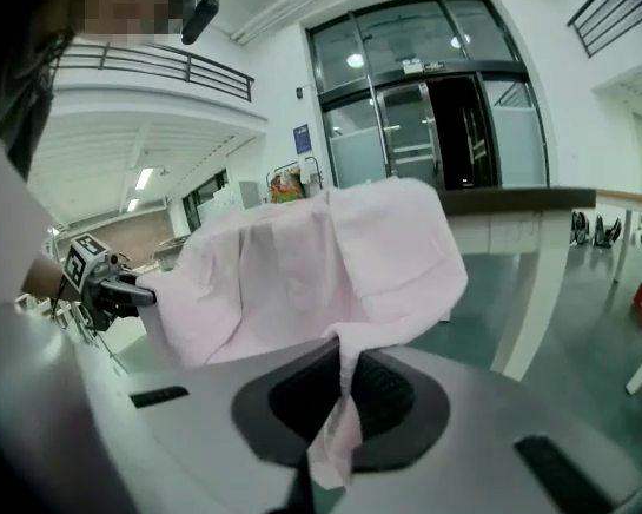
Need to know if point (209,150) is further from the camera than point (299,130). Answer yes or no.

yes

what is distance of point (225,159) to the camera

Roughly 364 centimeters.

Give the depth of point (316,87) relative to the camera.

239 centimeters, roughly.

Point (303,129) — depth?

About 254 centimeters.

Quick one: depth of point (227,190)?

Depth: 321 centimeters.

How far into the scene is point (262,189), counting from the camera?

Point (262,189) sits about 338 centimeters away.

